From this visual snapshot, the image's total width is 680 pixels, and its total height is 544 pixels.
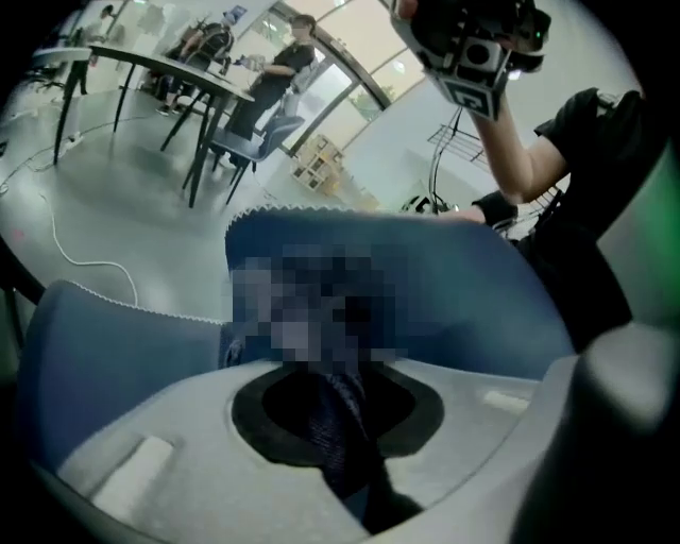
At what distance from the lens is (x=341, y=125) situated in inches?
120.50

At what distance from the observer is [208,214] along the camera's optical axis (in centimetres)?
88.9

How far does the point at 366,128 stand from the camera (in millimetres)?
3153

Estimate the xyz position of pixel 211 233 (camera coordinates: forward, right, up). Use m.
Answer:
(0.849, -0.783, 0.229)

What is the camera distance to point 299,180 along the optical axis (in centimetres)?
249.5

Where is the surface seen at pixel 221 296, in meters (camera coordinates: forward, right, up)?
(0.715, -0.590, -0.141)

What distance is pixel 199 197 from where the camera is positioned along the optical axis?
2.914 ft

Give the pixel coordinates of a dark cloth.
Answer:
(337, 441)

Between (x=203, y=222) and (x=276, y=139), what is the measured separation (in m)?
0.687

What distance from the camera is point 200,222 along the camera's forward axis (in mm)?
814

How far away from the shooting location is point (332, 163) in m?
2.426

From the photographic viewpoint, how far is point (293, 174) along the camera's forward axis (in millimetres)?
2442
